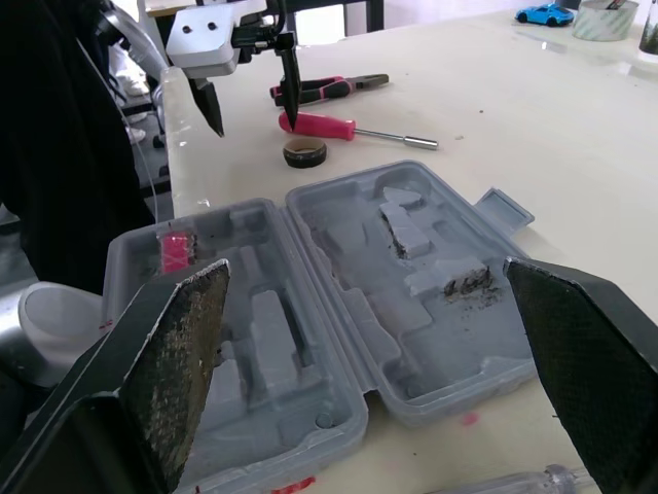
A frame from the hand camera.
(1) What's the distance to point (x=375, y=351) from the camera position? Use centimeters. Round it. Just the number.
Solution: 22
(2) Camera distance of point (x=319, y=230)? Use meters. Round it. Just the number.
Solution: 0.31
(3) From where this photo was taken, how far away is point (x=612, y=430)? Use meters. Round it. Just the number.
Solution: 0.06
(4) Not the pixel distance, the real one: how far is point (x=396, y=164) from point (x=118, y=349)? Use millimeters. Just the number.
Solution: 304
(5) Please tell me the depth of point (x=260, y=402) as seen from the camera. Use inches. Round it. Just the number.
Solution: 8
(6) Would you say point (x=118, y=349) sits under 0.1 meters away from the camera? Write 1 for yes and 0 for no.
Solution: 1
